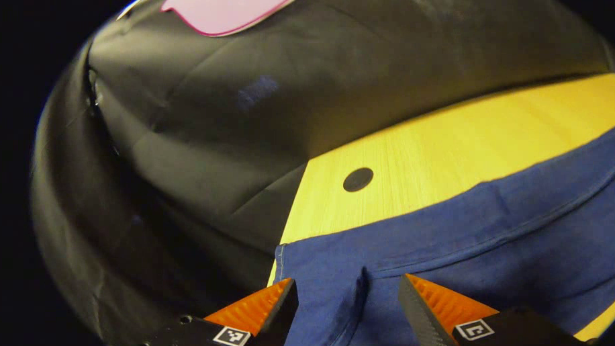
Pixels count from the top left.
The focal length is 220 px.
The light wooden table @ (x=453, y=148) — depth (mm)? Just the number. 262
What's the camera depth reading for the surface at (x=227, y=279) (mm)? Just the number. 589
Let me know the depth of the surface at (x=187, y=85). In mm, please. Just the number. 407
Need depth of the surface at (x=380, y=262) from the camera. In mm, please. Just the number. 199
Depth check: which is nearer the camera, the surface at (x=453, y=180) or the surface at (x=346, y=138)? surface at (x=453, y=180)
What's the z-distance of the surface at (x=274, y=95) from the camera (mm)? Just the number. 422
